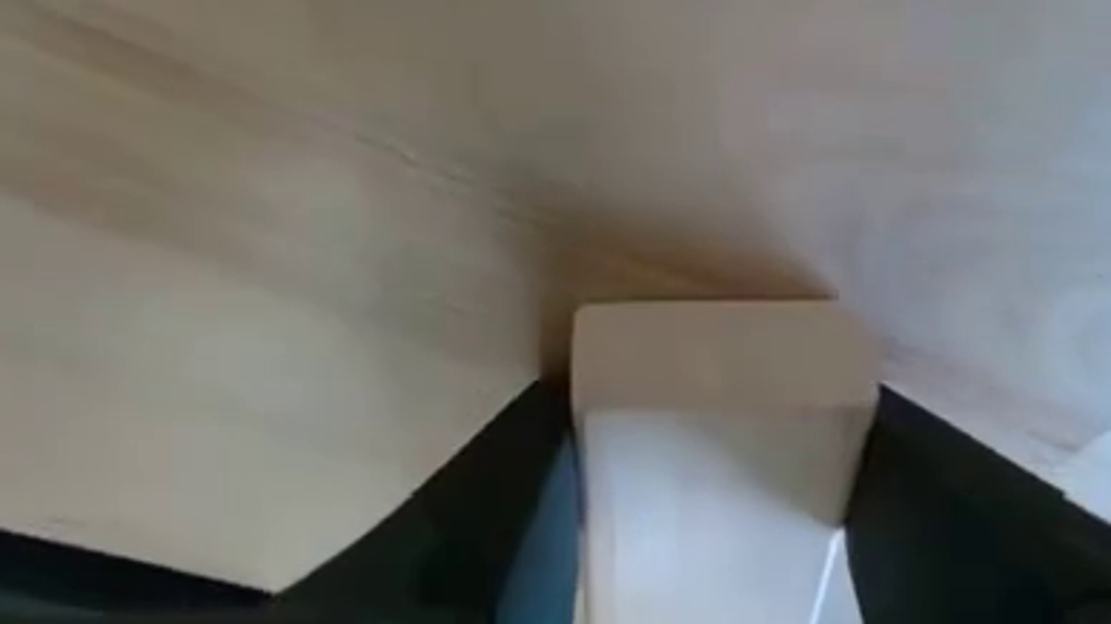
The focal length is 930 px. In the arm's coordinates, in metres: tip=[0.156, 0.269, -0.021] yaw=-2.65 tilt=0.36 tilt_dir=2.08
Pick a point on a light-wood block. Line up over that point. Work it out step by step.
Light-wood block: at (717, 468)
Where the gripper would land: (717, 406)
Offset right in the picture ≈ -0.002 m
Offset up in the picture ≈ 0.010 m, ignoring height (the point only appears below the landing spot because of the viewpoint)
Picture right, in the arm's axes = (cos(yaw), sin(yaw)) = (cos(-2.65), sin(-2.65)) = (-0.882, -0.472)
Picture up, in the arm's axes = (-sin(yaw), cos(yaw)) = (0.472, -0.882)
Move = offset right * picture right + offset up * picture up = -0.002 * (-0.882, -0.472) + 0.010 * (0.472, -0.882) = (0.006, -0.008) m
Goal = tip + move = (0.156, 0.269) + (0.006, -0.008) = (0.162, 0.261) m
Distance to move = sqrt(0.006^2 + (-0.008)^2) = 0.010 m
Lined up already (within 0.02 m)? 0.010 < 0.02, so yes
